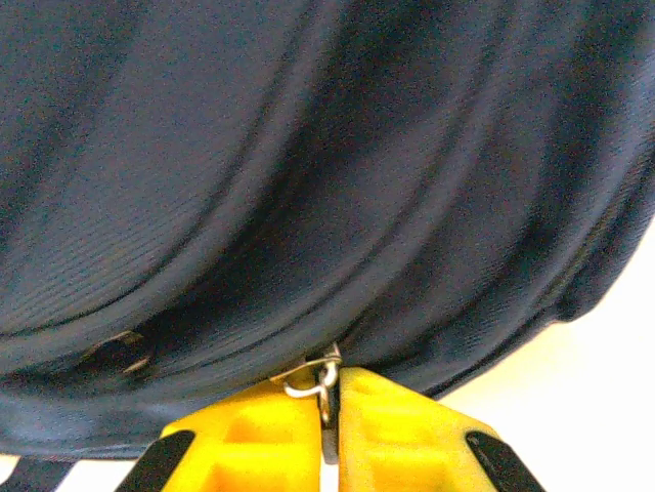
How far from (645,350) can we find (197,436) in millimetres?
182

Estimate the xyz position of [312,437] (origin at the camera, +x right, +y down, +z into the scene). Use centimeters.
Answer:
(-0.2, 3.1, 6.4)

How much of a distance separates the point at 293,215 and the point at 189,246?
0.02 metres

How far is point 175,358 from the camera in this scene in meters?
0.08

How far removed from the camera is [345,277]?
0.08 metres

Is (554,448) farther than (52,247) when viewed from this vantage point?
Yes

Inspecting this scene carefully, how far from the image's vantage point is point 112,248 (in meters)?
0.07

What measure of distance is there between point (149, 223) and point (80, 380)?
0.04 m

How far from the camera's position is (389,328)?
97mm

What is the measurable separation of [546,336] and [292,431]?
141 mm

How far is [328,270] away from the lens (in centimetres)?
8.2

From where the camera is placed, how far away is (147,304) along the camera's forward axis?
0.237 ft

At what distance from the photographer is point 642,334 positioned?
0.16 m

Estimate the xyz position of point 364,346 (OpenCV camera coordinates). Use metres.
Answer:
(0.010, 0.025, 0.097)

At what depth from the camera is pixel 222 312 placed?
0.08m

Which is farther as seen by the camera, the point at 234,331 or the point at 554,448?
the point at 554,448

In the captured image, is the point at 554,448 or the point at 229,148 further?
the point at 554,448
